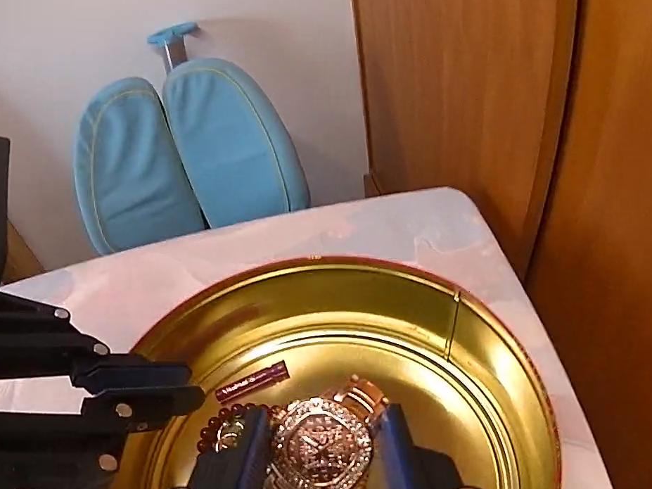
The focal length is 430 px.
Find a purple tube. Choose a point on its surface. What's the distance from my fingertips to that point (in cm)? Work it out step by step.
Where the fingertips would meet: at (332, 428), depth: about 12.9 cm
Purple tube: at (254, 381), depth: about 31.7 cm
Ahead = object depth - fingertip depth = 31.7 - 12.9 = 18.8 cm
Right of the fingertips: about -5.7 cm
Down from the fingertips: about 1.7 cm
Total distance = sqrt(ahead^2 + right^2 + down^2) = sqrt(18.8^2 + (-5.7)^2 + 1.7^2) = 19.7 cm
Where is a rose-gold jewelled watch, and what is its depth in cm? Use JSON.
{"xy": [322, 452], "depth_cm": 12.2}
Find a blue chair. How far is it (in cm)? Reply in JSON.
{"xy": [183, 158], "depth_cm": 72.8}
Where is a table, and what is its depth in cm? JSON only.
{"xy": [113, 292], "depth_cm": 42.1}
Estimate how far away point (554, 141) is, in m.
0.318
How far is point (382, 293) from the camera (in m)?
0.303
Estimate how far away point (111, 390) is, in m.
0.161
